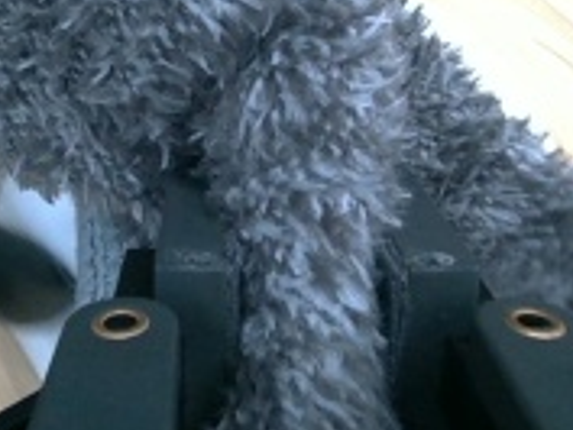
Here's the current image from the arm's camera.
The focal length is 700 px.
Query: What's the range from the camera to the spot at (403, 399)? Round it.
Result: 8 cm
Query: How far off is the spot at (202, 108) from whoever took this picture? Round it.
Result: 9 cm
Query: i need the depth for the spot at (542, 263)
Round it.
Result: 11 cm
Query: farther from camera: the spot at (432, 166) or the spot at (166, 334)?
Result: the spot at (432, 166)
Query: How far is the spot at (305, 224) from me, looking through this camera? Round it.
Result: 8 cm
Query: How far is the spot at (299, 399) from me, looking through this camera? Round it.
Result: 8 cm
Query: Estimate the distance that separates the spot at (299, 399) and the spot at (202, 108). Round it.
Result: 4 cm
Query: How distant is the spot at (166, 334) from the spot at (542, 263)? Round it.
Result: 6 cm
